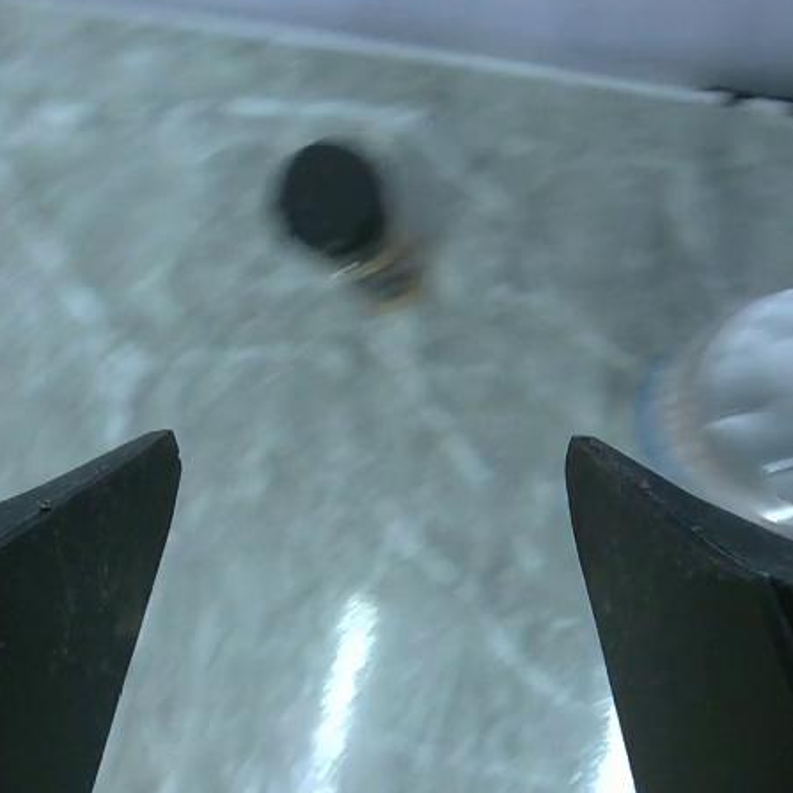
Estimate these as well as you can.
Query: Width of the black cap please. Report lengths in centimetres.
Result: ~3.6 cm
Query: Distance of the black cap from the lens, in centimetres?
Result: ~22.8 cm
